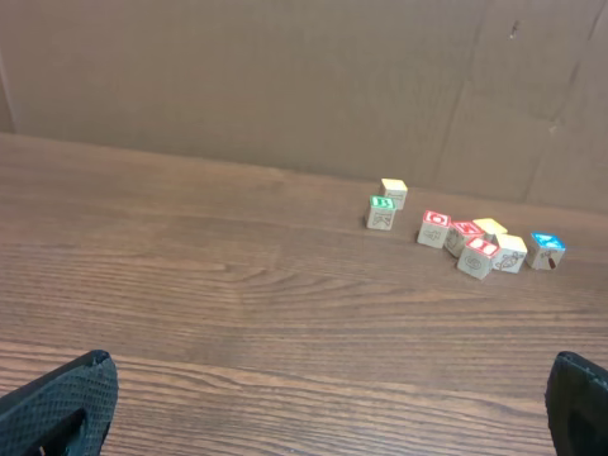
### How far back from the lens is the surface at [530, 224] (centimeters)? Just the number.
55.3

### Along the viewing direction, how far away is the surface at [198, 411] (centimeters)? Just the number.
26.6

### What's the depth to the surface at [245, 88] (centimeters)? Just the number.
57.6

